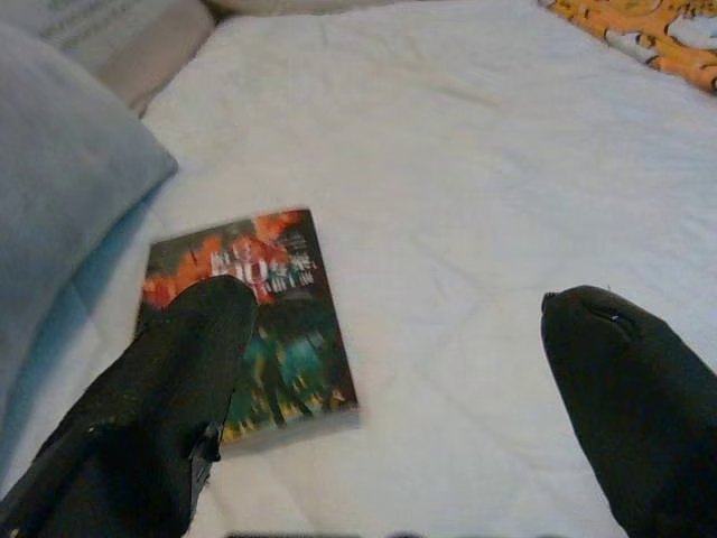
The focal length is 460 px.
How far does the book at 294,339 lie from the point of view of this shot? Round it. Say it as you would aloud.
Thirty-one centimetres.

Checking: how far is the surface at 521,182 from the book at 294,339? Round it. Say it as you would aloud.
Twenty-eight centimetres.

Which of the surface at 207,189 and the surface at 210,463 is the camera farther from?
The surface at 207,189.

